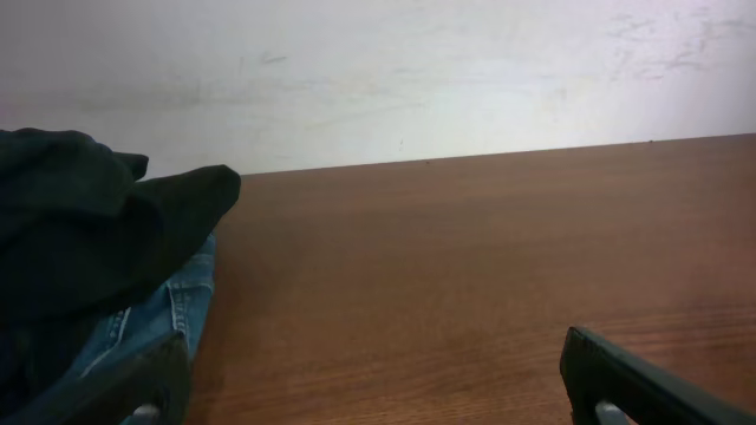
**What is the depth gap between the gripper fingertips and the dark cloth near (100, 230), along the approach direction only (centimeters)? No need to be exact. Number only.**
13

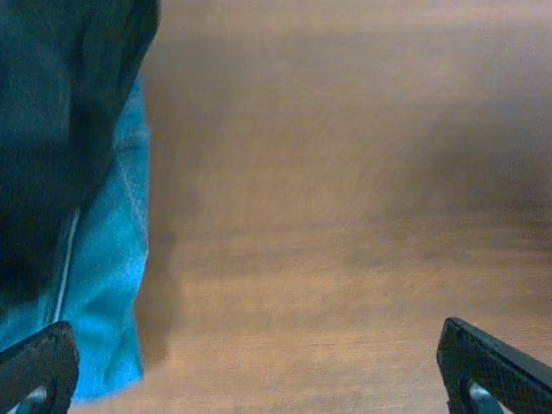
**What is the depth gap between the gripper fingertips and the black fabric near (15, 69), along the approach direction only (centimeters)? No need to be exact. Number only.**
14

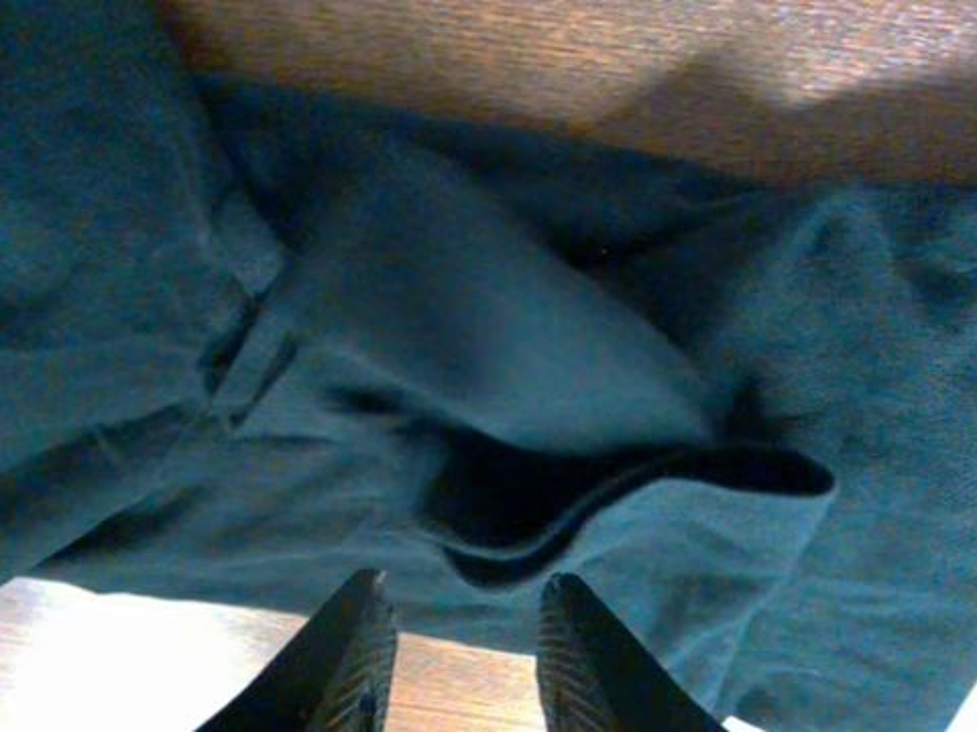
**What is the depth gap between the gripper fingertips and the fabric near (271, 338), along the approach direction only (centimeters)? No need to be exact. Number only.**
7

